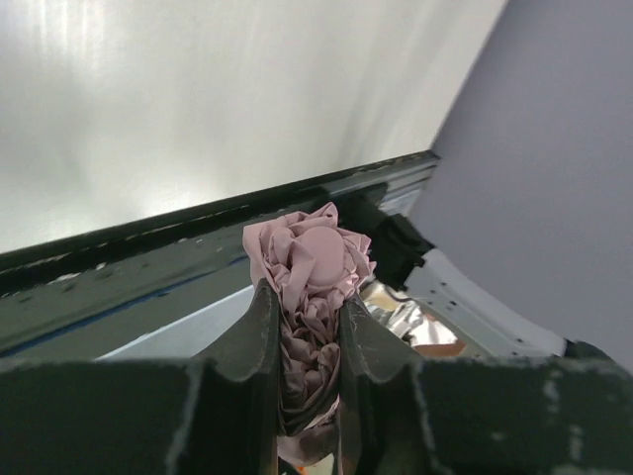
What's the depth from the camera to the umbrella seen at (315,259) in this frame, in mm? 124 mm.
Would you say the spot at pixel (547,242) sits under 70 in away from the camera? Yes.
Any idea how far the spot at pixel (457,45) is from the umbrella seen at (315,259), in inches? 22.7 in.
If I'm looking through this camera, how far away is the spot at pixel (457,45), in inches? 22.5 in.
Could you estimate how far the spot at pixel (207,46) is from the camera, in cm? 27.3 cm.
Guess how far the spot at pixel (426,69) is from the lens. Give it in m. 0.545 m.
